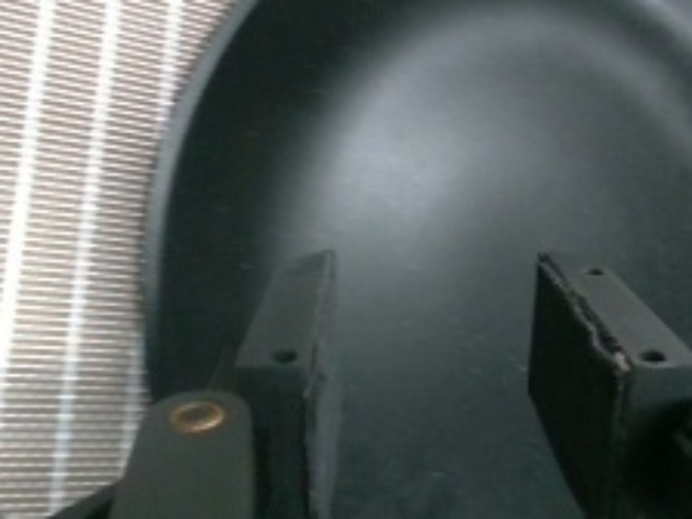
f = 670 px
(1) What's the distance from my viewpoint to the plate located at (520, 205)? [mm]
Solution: 183 millimeters
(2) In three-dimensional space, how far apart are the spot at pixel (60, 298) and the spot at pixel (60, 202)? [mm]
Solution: 20 millimeters
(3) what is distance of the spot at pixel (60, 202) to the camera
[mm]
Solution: 141 millimeters
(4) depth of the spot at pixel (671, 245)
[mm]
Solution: 201 millimeters
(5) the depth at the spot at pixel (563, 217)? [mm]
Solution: 188 millimeters
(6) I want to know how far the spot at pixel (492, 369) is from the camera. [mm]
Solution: 173 millimeters
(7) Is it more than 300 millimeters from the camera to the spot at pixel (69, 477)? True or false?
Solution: false
